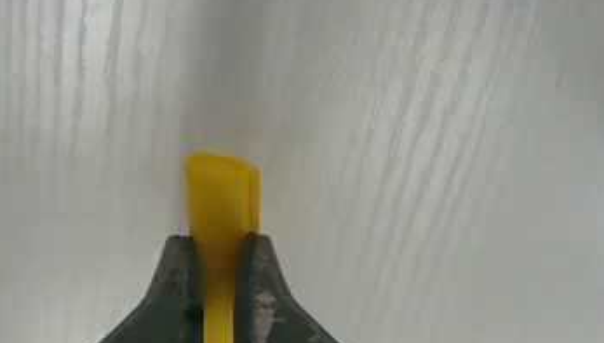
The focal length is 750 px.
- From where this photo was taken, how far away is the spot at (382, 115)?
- 15.9 centimetres, roughly.
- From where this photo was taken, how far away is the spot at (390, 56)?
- 15.4 centimetres, roughly.
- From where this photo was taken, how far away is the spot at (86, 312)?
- 17.6 centimetres, roughly.
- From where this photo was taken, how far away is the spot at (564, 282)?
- 18.0 centimetres, roughly.
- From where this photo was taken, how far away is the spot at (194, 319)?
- 10.4 centimetres, roughly.
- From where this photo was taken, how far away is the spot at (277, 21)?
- 14.9 centimetres, roughly.
